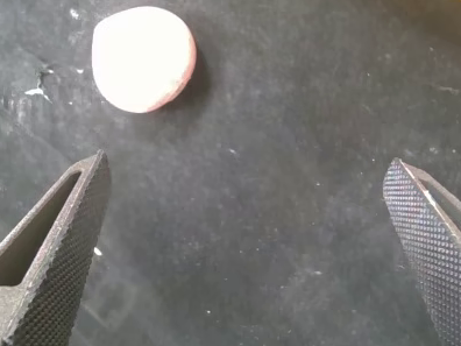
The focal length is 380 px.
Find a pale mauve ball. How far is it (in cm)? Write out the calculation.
Location: (142, 42)
Edges: (144, 7), (144, 112)
Size in the image = 112 - 7 = 105 px
Physical size ≈ 6.9 cm
Distance = focal length * physical size / size in the image = 380 * 6.9 / 105 = 25.0 cm
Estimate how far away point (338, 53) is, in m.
0.23
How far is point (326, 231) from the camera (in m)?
0.23
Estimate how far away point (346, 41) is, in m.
0.23
